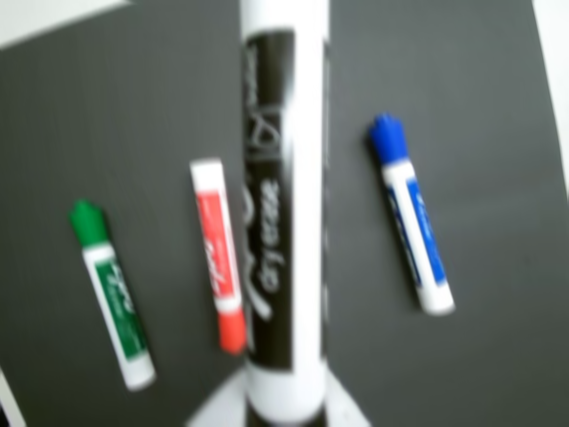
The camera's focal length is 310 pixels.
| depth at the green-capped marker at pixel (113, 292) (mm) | 195 |
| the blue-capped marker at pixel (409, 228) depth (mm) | 179 |
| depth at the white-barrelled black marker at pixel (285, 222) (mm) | 61 |
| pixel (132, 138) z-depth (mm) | 197 |
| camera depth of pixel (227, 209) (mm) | 189 |
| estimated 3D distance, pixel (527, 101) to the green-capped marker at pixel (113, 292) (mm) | 281 |
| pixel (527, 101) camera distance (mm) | 186 |
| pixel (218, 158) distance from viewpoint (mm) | 197 |
